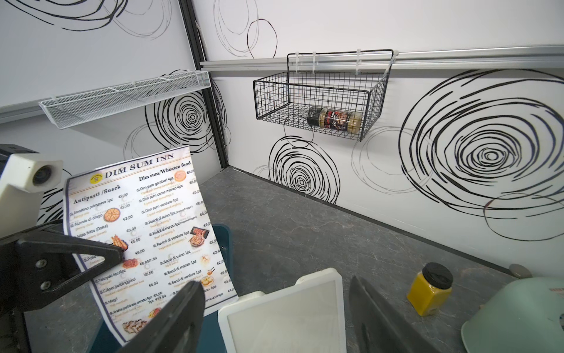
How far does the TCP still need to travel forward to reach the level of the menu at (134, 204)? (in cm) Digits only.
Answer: 11.9
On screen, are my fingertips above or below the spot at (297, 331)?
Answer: Above.
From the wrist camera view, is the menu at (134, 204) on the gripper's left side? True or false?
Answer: True.
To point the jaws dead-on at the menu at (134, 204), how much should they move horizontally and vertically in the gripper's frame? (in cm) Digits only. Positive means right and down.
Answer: [-16.0, 3.6]
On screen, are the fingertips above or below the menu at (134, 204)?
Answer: Below.
